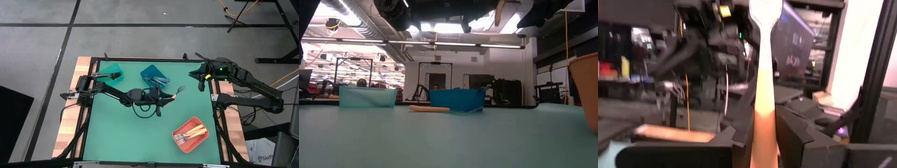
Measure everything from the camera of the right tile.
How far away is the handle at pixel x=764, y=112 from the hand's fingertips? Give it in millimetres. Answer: about 12 millimetres
